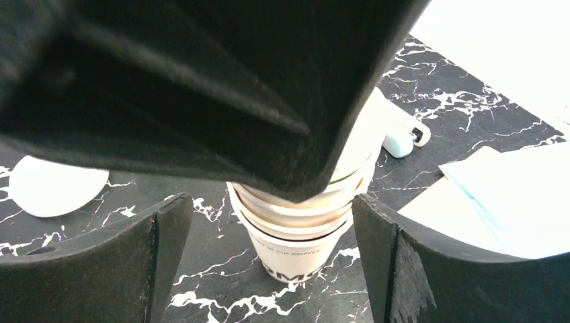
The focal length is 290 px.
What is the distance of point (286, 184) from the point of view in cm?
8.4

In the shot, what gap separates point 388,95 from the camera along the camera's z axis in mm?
443

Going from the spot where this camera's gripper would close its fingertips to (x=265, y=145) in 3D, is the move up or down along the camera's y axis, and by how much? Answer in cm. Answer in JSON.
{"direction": "up", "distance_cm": 2.2}

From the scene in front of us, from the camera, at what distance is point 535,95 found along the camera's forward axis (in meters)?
0.426

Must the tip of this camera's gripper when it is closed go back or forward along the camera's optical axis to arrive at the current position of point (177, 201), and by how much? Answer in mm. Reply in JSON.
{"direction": "back", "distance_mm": 18}

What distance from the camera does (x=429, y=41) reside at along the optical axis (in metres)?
0.556

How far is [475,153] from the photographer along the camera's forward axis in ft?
1.198

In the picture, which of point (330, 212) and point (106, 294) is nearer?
point (106, 294)

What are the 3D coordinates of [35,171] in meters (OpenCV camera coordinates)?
(-0.263, 0.007, 0.302)

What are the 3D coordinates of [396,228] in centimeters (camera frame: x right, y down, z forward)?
(3.6, 2.1, 9.4)

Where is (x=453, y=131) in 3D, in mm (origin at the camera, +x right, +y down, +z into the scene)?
(229, -45, 394)

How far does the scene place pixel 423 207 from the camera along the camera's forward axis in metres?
0.310

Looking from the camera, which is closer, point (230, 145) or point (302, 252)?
point (230, 145)

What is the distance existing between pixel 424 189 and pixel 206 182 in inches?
9.77

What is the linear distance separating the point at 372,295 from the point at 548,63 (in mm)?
483

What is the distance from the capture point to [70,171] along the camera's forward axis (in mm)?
303

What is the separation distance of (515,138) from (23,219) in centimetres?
59.5

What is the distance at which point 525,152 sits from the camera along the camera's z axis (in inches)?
14.05

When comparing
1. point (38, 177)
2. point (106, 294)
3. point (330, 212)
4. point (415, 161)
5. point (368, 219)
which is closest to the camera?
point (106, 294)

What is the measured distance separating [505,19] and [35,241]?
0.671 metres

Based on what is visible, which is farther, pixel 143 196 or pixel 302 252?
pixel 143 196

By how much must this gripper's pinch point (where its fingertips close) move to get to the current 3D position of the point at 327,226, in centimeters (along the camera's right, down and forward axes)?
(3.1, 1.7, 1.2)

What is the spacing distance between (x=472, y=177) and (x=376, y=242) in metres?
0.275

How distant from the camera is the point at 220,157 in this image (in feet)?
0.227

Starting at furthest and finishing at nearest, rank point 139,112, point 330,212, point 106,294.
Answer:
1. point 330,212
2. point 106,294
3. point 139,112

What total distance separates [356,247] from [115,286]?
9.40 inches

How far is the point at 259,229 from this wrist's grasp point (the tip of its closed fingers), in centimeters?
2.7
